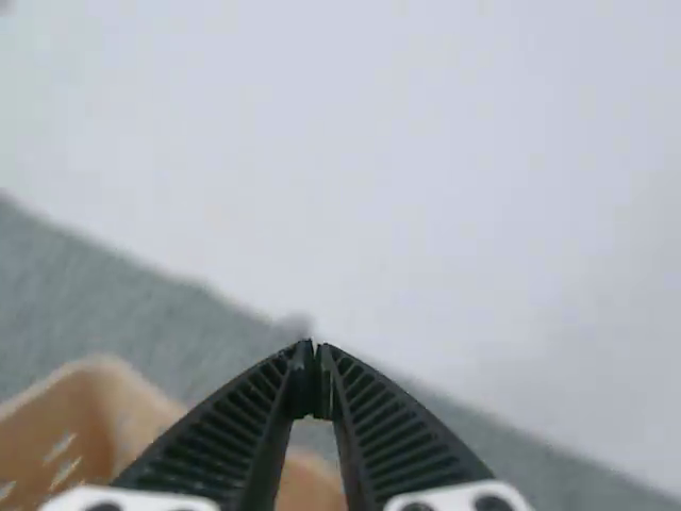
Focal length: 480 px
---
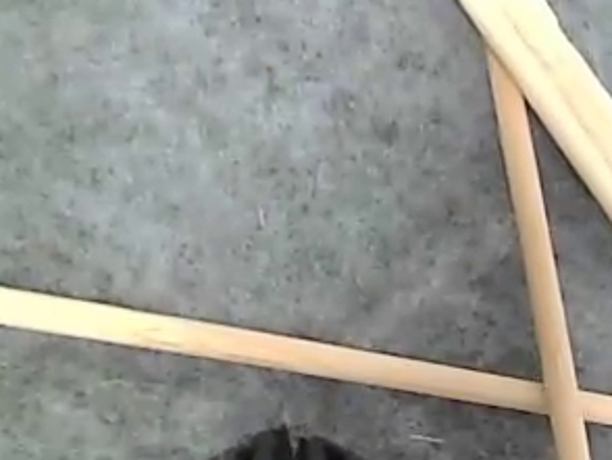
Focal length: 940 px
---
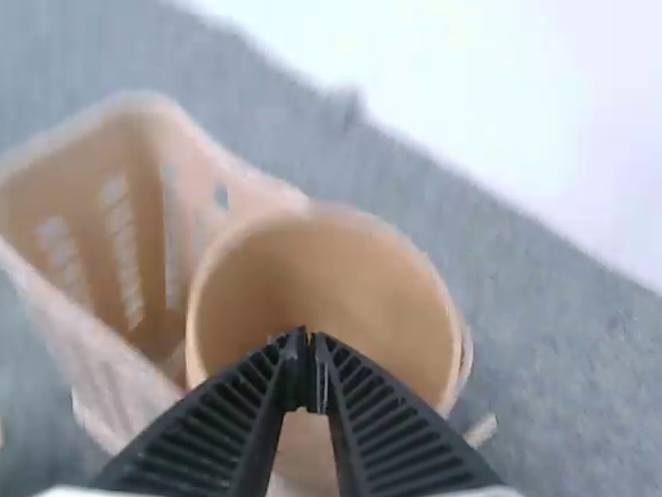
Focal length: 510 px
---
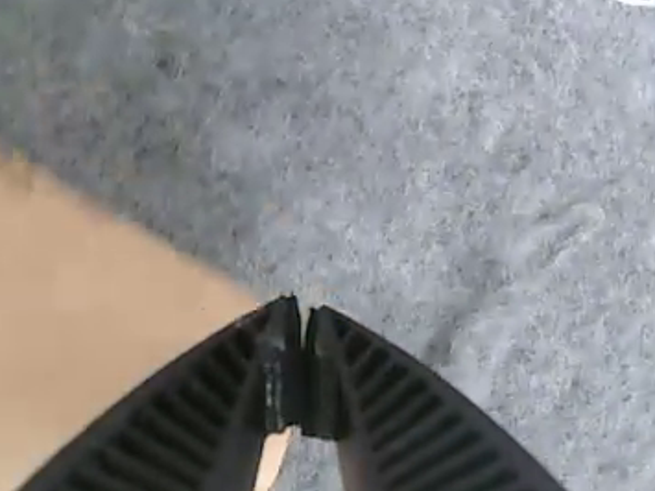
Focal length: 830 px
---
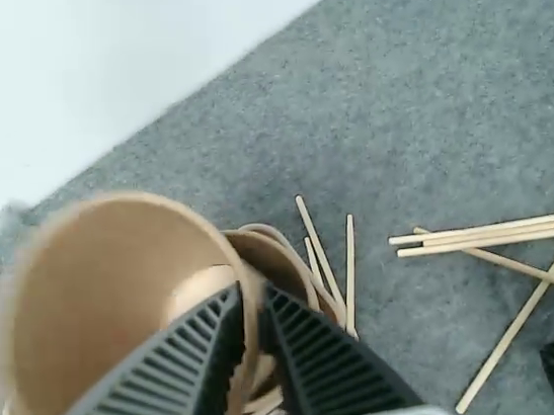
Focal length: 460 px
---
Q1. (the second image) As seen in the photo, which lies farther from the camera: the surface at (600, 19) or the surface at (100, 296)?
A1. surface at (600, 19)

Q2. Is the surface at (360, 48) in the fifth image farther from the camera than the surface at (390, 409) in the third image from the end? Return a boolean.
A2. true

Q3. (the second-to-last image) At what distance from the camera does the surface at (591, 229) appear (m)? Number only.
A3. 0.237

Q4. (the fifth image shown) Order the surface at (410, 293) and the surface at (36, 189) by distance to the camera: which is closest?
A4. surface at (410, 293)

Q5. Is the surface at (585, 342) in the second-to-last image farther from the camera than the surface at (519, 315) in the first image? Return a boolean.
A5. false

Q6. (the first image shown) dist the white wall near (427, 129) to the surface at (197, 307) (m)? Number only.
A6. 0.274

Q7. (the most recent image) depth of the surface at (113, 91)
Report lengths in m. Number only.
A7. 0.441

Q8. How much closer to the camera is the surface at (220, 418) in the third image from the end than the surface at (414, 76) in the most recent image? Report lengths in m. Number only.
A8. 0.341

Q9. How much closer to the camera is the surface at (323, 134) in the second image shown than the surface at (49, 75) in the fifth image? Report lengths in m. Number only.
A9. 0.219

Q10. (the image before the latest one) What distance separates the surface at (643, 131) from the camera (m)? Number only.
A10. 0.244

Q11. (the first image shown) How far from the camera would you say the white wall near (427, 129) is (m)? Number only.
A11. 0.371

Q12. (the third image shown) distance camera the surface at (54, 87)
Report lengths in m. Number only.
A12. 0.428

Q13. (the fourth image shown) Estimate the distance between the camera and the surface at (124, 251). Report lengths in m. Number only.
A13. 0.180

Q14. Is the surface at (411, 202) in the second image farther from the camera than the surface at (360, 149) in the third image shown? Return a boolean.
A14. false

